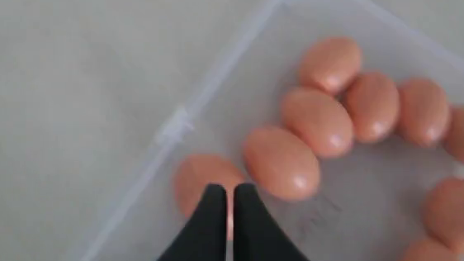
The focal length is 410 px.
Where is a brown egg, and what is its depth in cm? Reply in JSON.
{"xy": [281, 162], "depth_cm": 25.7}
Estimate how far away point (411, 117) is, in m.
0.31
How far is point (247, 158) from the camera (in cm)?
26.5
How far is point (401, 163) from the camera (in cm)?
33.1
